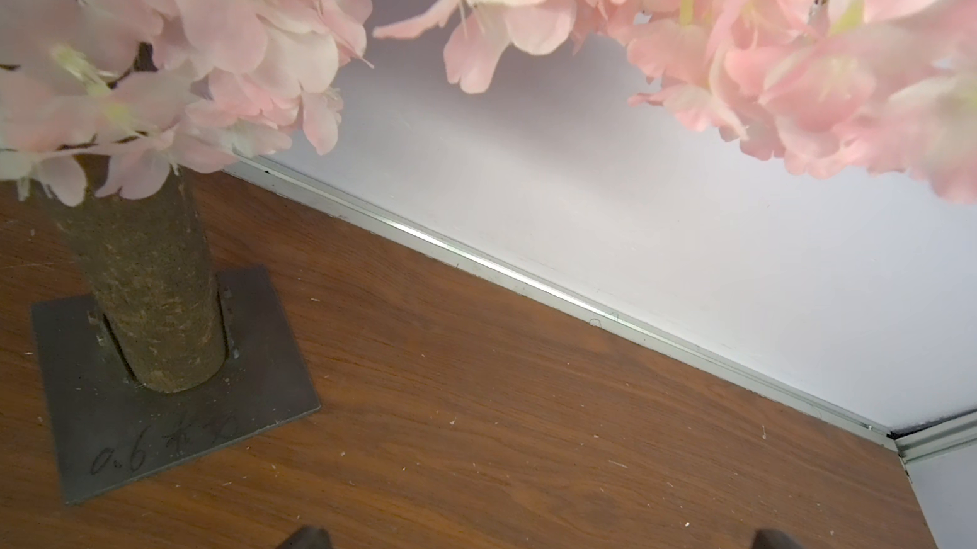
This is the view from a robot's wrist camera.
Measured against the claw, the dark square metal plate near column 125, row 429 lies left.
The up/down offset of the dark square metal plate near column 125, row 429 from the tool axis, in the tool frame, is 115 millimeters down.
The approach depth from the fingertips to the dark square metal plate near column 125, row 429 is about 145 millimeters.
